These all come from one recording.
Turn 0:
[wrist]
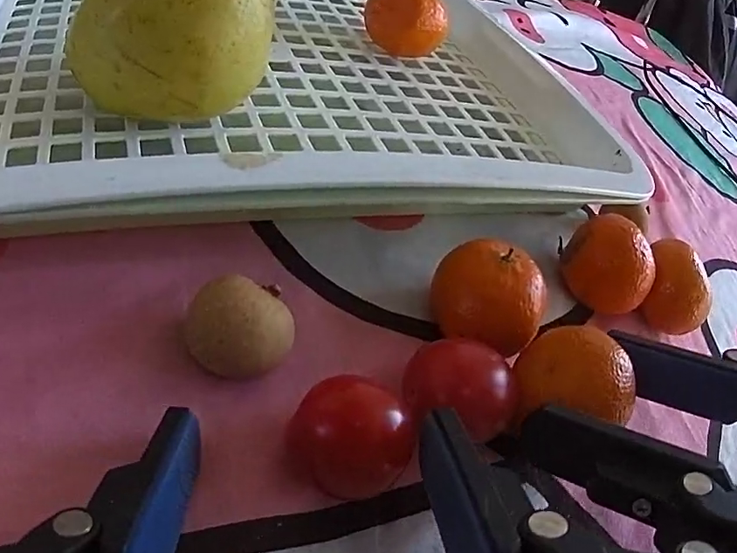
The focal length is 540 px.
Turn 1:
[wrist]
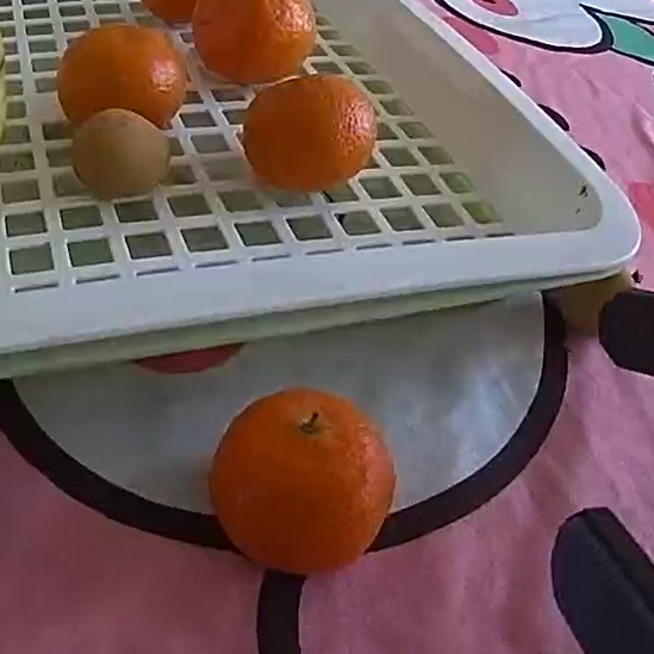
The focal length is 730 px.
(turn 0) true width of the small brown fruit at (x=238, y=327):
29 millimetres
